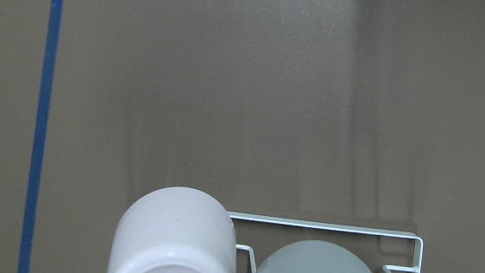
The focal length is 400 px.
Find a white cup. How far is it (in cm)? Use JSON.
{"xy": [171, 270], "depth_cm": 17.5}
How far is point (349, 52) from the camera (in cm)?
33.2
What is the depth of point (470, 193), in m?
0.332
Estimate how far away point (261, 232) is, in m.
0.330
